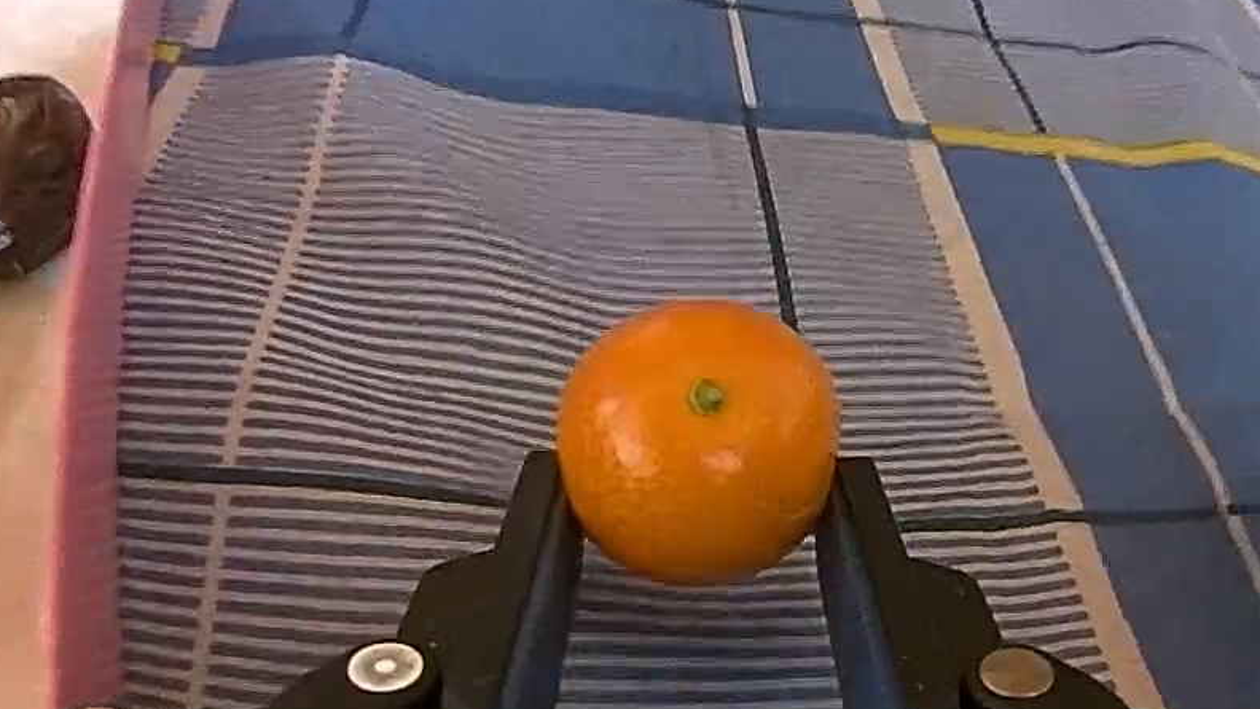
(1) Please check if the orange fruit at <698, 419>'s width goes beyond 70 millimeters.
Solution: nope
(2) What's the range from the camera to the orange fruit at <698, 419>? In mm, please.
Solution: 99 millimeters
